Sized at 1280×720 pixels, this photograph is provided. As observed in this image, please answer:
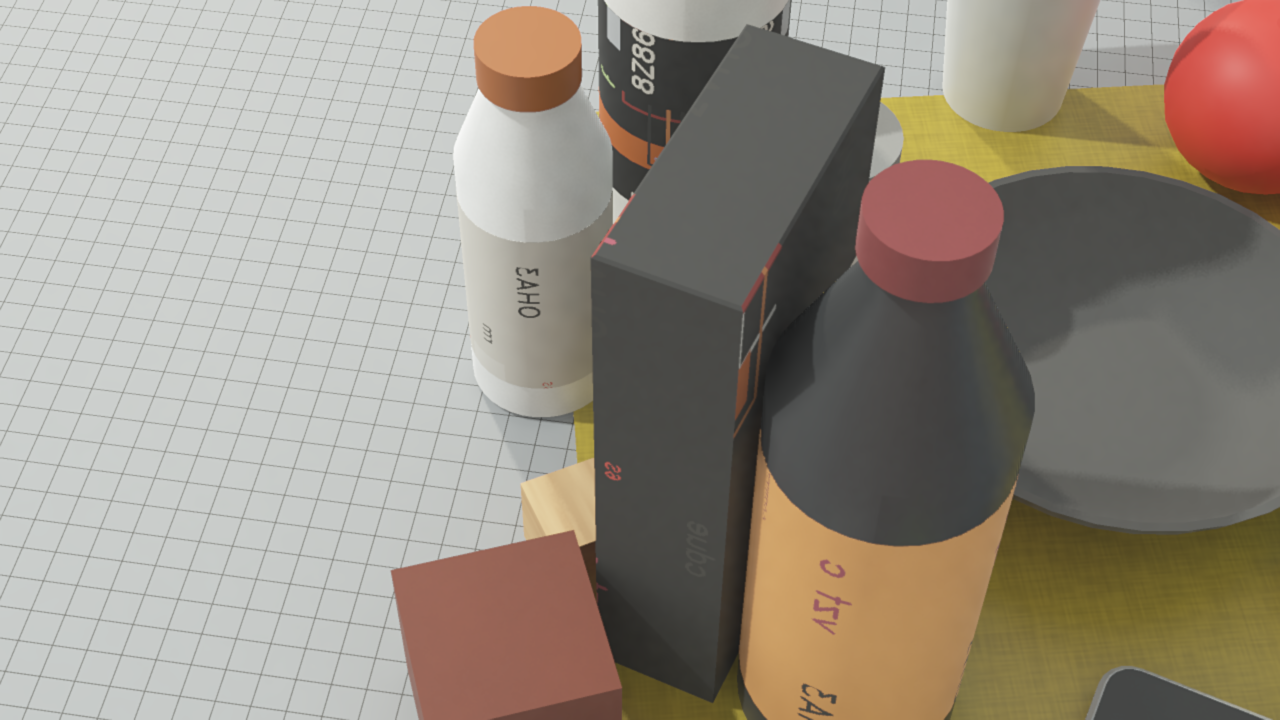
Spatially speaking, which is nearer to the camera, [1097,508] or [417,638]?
[417,638]

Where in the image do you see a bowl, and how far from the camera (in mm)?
(1142, 348), 626 mm

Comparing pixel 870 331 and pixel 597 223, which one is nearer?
pixel 870 331

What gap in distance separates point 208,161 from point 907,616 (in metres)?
0.347

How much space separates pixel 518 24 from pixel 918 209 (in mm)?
169

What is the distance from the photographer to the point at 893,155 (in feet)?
1.885

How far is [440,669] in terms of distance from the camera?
1.612ft

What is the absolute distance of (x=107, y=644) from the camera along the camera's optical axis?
1.827 feet

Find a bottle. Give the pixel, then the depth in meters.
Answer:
(885, 464), 0.419 meters

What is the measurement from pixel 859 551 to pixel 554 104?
0.521ft

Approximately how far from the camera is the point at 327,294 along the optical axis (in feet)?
2.121

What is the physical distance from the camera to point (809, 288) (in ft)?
1.535

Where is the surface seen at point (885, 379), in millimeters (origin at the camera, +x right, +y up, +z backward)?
(54, -4, -411)

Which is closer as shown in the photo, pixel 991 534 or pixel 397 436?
pixel 991 534

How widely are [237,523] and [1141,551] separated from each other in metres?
0.281

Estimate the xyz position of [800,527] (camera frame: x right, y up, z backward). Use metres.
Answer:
(0.038, -0.040, -0.448)

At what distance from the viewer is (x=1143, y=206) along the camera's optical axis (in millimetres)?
637

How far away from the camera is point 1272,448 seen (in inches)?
23.14

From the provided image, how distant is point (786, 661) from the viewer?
49.4 cm
